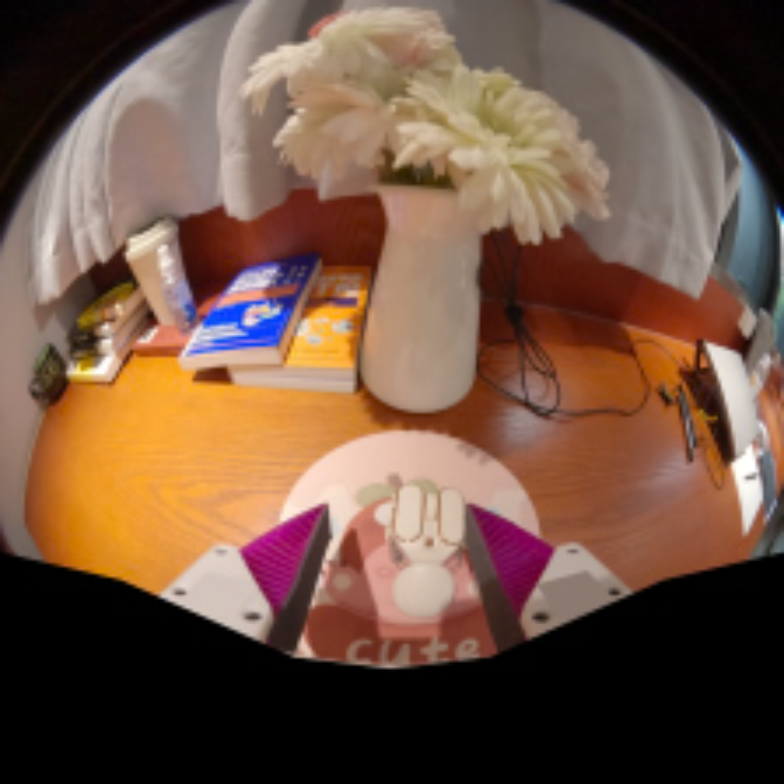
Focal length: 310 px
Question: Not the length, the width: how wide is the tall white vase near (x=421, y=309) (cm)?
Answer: About 9.6 cm

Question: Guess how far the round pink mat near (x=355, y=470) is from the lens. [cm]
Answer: About 27.1 cm

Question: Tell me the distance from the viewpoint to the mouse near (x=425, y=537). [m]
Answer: About 0.204 m

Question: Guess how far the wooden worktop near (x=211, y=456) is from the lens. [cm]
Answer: About 27.3 cm

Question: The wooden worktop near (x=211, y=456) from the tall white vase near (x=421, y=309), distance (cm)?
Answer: About 25.2 cm

